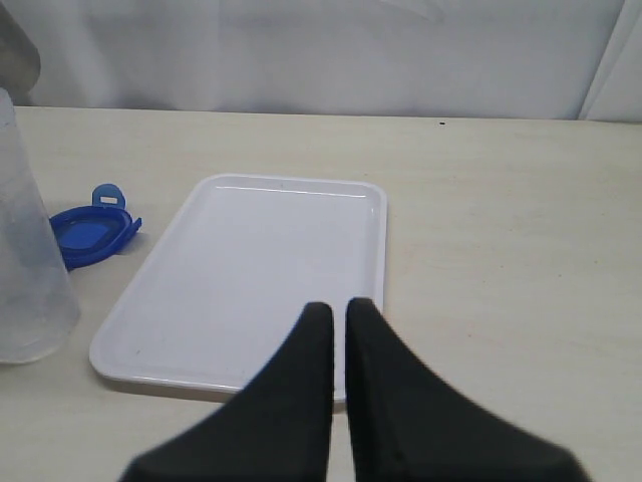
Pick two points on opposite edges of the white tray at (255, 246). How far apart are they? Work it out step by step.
Real size: about 20.4 cm
Edge pixels: (135, 275), (382, 293)
Size in the image = sqrt((382 - 135)^2 + (293 - 275)^2) = 248 px
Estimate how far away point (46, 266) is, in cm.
34.6
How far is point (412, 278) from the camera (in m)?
0.423
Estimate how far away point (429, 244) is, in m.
0.462
